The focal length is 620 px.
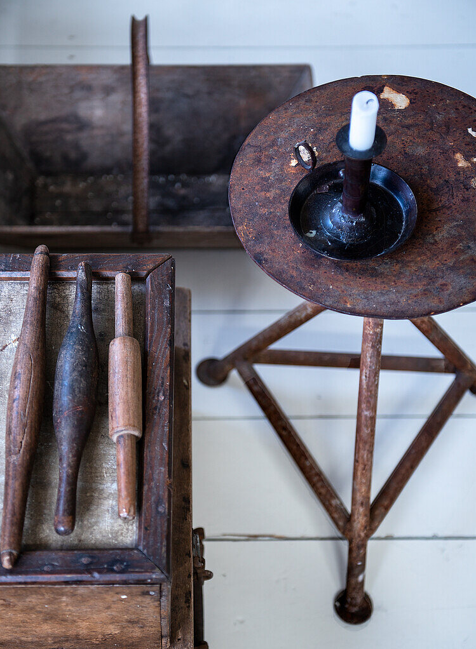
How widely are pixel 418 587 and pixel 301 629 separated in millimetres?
282

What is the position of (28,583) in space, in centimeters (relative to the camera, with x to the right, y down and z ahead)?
(-26, 33, 77)

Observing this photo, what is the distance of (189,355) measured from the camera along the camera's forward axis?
121 cm

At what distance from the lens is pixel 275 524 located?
1.45m

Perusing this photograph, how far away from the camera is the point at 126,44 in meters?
2.17

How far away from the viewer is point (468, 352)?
1.70 m

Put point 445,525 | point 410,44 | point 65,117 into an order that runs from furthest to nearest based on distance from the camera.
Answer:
1. point 410,44
2. point 65,117
3. point 445,525

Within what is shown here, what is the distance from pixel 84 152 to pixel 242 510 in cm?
120

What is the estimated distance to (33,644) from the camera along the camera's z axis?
884 millimetres

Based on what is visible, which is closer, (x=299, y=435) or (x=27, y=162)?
(x=299, y=435)

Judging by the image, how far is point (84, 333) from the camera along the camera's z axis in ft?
2.91

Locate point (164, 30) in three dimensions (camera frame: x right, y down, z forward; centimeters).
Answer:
(-26, -104, 220)

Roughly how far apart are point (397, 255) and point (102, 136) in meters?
1.27

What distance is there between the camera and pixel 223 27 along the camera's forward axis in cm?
223

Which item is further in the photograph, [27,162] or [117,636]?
[27,162]

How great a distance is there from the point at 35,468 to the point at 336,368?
969 millimetres

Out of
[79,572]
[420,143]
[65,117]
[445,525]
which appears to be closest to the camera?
[79,572]

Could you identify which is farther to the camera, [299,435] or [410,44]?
[410,44]

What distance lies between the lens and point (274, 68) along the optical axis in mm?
1787

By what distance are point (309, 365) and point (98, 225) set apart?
804mm

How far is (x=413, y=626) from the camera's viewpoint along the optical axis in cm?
133

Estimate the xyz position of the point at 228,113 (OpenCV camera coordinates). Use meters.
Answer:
(-0.03, -0.64, 1.89)

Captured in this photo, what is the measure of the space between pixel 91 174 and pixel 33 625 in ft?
4.77
